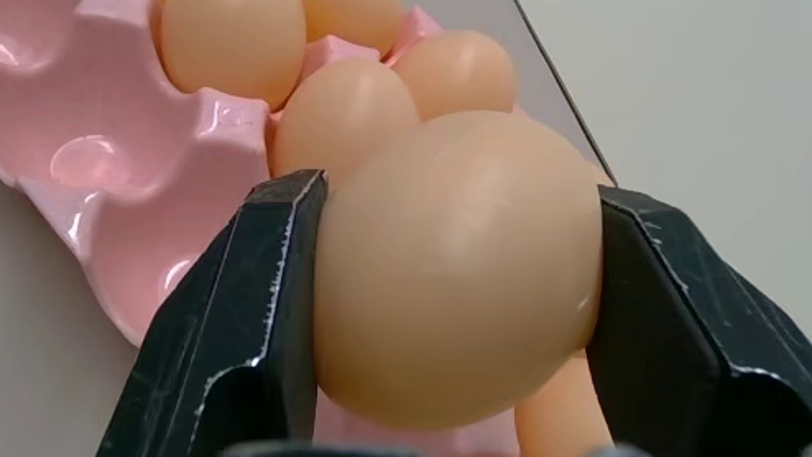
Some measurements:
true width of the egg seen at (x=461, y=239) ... 1.4 inches.
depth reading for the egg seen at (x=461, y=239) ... 3.0 inches.
